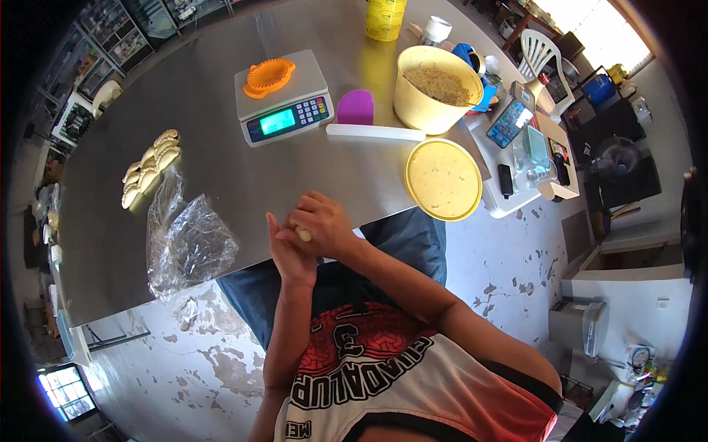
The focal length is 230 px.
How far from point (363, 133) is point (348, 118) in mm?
56

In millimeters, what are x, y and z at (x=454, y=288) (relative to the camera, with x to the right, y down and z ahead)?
(646, 400, 1322)

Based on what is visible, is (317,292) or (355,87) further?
(355,87)

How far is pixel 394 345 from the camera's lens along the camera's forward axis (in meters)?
0.355

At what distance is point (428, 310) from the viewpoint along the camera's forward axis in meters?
0.377

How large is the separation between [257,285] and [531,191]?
84.5 centimetres

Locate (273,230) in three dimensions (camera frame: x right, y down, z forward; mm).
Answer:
(-119, 5, 321)

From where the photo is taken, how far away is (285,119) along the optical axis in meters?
0.465

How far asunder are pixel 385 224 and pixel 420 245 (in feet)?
0.383

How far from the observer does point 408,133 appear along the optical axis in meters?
0.486

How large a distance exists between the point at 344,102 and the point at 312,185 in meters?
1.106

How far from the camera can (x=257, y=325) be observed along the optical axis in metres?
0.474

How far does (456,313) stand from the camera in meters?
0.350

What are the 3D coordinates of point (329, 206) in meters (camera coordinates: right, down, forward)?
(-0.037, -0.030, 0.334)

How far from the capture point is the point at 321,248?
0.336m

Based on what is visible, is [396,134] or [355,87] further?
[355,87]

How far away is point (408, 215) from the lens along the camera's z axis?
54.5 centimetres

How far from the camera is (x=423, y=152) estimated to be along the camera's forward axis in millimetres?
487

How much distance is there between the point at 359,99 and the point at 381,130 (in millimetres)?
99

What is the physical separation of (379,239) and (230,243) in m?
0.359
